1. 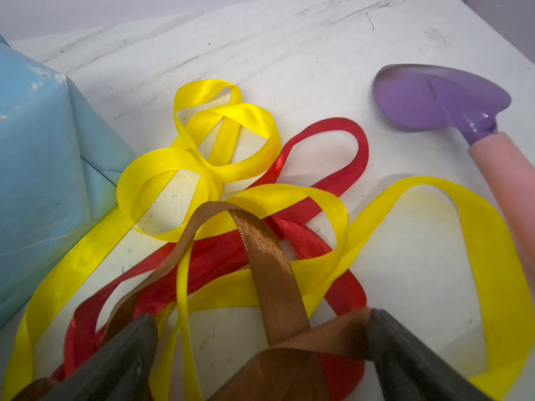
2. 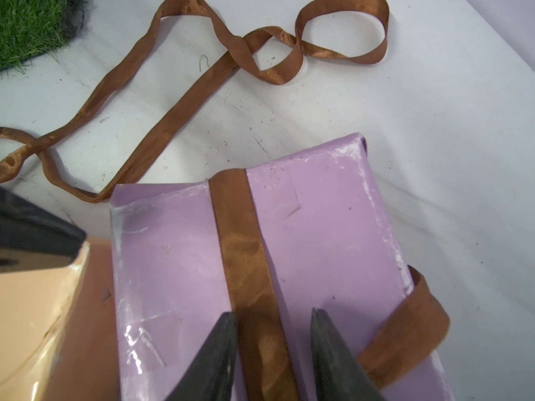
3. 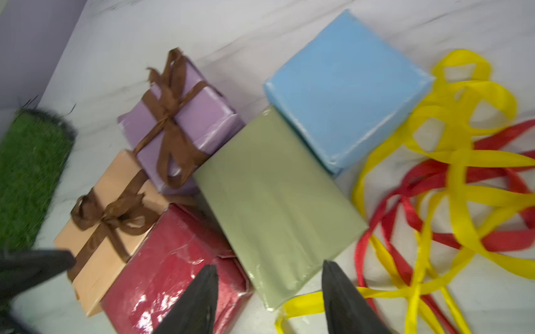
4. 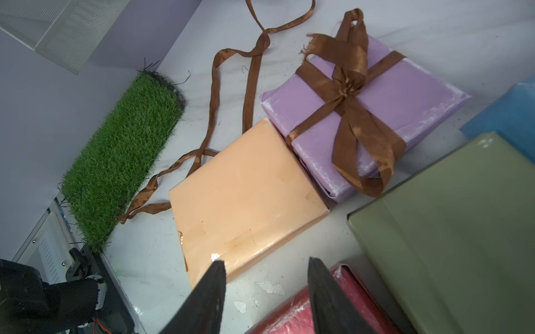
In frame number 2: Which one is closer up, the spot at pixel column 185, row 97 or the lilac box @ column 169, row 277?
The lilac box @ column 169, row 277.

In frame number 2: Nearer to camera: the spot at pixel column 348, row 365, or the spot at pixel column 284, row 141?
The spot at pixel column 348, row 365.

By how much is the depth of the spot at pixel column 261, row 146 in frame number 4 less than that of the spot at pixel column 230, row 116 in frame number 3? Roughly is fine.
38 millimetres.

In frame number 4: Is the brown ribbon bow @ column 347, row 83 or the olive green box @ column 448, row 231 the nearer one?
The olive green box.

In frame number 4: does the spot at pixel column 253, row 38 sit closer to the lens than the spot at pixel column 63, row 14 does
No.

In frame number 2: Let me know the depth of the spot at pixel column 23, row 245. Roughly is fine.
Approx. 70 millimetres.

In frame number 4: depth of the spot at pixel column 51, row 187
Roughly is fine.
Approx. 462 millimetres.

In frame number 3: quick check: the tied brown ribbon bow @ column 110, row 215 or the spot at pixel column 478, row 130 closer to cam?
The spot at pixel column 478, row 130.

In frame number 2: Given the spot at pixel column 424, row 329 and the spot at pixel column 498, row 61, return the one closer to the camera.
The spot at pixel column 424, row 329.

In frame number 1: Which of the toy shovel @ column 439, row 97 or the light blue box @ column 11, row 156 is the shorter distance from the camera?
The light blue box.

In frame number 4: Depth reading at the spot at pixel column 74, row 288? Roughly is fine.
Approx. 285 millimetres.

